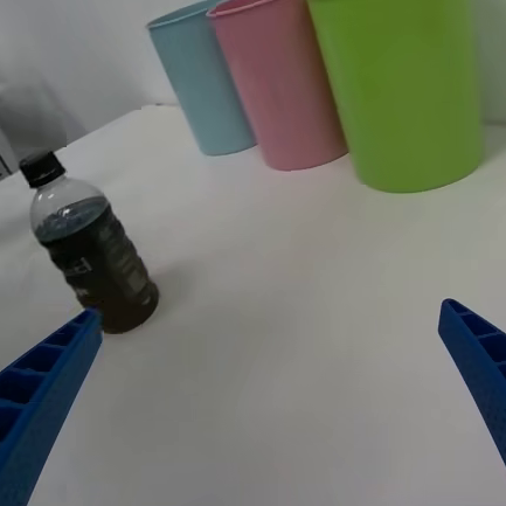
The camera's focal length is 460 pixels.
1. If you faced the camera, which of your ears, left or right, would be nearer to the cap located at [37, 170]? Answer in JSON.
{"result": "right"}
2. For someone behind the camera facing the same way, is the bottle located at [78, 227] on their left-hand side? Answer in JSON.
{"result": "yes"}
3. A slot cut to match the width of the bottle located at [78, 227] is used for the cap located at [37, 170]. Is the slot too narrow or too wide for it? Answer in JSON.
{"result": "too wide"}
